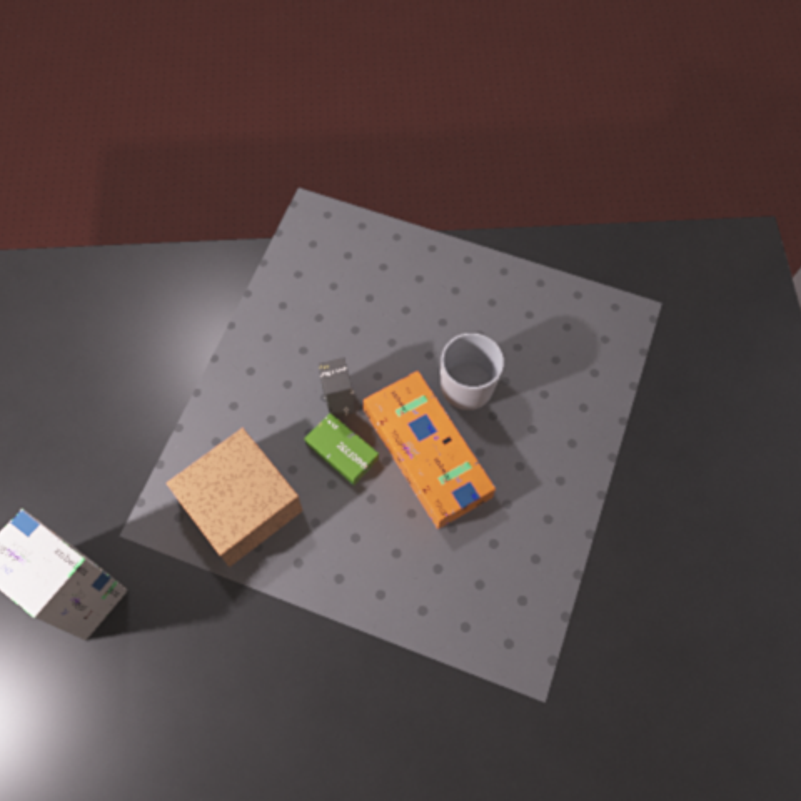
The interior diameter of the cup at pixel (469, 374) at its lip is 2.2 inches.
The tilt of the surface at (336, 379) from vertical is 90°.
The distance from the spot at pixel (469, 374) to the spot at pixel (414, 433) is 4.0 inches.
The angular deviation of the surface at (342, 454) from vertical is 89°.
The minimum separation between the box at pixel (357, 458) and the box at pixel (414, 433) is 0.5 inches.
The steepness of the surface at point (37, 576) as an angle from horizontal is 0°.
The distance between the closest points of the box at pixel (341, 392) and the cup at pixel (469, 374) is 3.6 inches.
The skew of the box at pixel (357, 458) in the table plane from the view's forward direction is 51°.
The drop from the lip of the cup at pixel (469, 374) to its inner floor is 2.3 inches.
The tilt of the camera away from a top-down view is 23°.
